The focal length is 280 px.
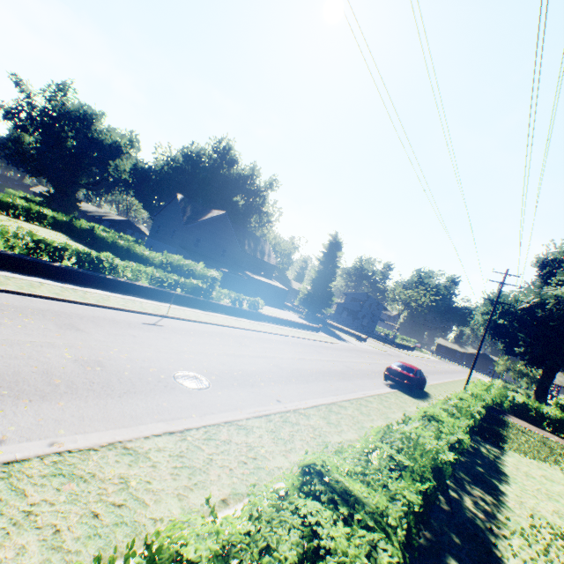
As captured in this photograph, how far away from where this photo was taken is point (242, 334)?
17.5 m

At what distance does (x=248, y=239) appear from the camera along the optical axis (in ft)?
169

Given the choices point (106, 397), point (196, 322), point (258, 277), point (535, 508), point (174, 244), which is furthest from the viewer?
point (258, 277)

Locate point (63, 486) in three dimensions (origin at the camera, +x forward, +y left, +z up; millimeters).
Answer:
(3744, 2908, -2720)

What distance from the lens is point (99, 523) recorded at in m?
3.46

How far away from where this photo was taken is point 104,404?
5.93 m

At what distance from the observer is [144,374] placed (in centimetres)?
779

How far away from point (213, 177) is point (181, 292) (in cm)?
4505

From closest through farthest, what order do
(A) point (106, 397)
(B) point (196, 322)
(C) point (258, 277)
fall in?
(A) point (106, 397) < (B) point (196, 322) < (C) point (258, 277)

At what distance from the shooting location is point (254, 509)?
257cm

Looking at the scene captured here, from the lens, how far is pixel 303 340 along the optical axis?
2388 centimetres

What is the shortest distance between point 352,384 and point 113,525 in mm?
13439

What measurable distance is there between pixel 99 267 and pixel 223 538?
16.9 meters

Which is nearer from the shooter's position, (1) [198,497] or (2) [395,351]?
(1) [198,497]

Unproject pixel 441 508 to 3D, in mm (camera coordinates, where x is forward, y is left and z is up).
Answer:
(6719, -3790, -5385)

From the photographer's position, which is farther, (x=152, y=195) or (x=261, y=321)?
(x=152, y=195)

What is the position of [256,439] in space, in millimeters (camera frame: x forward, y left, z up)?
(6508, 600, -3630)

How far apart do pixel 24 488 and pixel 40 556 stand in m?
0.98

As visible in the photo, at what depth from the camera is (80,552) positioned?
3.09 meters

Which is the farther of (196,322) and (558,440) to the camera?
(558,440)

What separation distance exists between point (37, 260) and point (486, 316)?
5416 centimetres

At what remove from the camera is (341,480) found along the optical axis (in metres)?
3.30

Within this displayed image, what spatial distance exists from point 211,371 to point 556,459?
63.9ft
